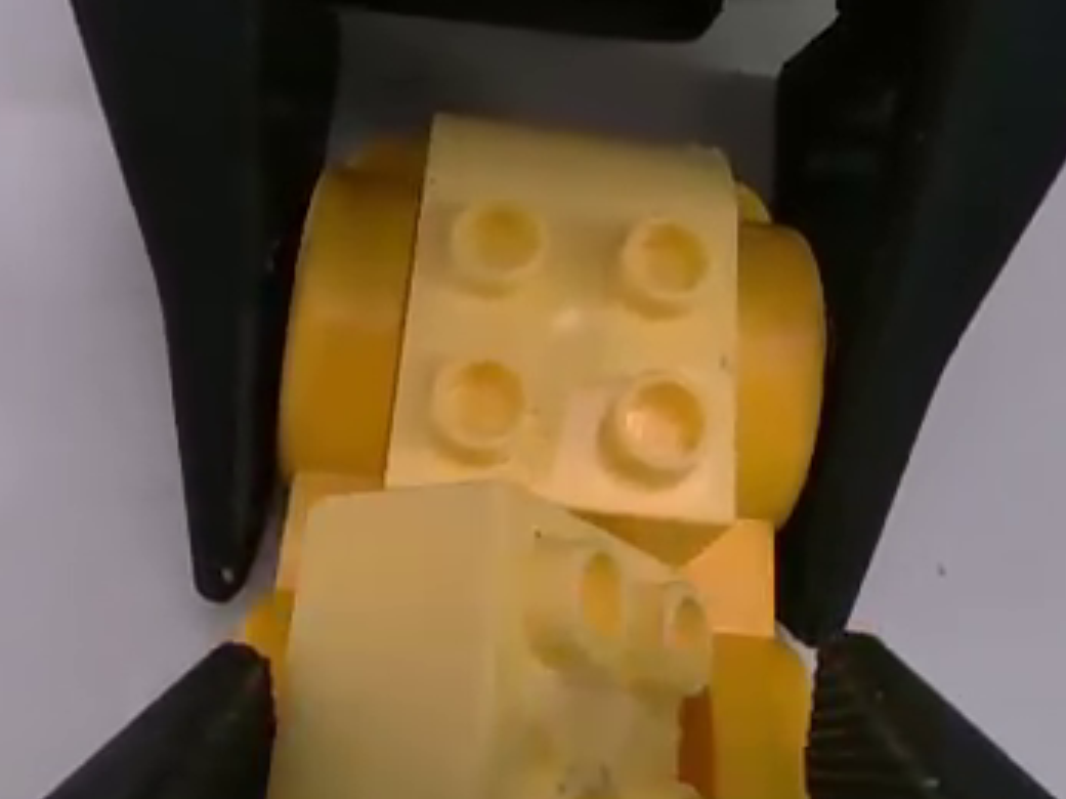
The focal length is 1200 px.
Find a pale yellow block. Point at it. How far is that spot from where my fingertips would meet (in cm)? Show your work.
Where the fingertips would meet: at (548, 702), depth ≈ 9.5 cm
Pale yellow block: at (566, 348), depth ≈ 11.4 cm
Forward = object depth - fingertip depth = 11.4 - 9.5 = 1.9 cm
Right of the fingertips ≈ 0.2 cm
Down from the fingertips ≈ -2.7 cm
Total distance = sqrt(forward^2 + right^2 + down^2) = sqrt(1.9^2 + 0.2^2 + (-2.7)^2) = 3.3 cm
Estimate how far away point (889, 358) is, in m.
0.118
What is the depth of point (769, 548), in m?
0.123
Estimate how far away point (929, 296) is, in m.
0.116
